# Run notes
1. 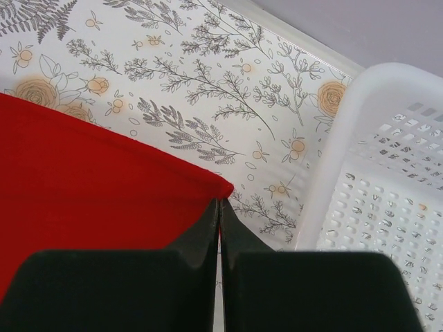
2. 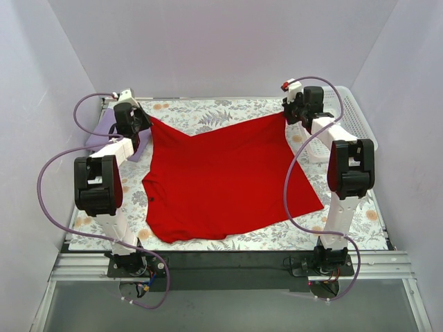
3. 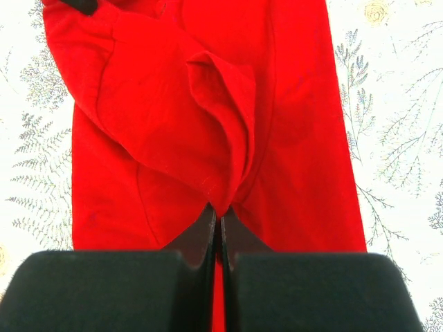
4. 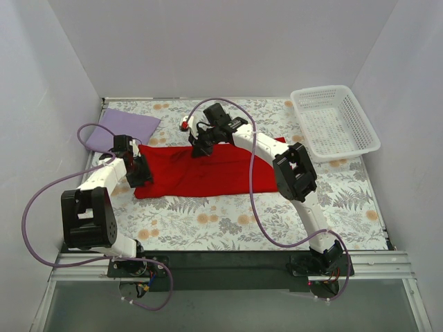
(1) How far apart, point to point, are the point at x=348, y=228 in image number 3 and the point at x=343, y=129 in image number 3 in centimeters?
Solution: ~7.7 centimeters
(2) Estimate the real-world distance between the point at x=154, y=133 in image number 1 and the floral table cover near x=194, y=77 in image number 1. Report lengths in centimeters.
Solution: Approximately 6.9 centimeters.
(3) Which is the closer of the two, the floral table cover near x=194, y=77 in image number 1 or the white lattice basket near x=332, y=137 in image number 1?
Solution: The white lattice basket is the nearer one.
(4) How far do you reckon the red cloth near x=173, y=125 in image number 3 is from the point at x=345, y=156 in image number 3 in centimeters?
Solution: They're about 13.5 centimeters apart.
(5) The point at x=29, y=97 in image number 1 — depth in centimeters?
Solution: Close to 24.7 centimeters.
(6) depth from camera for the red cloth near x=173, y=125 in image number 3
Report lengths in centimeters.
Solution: About 20.5 centimeters.
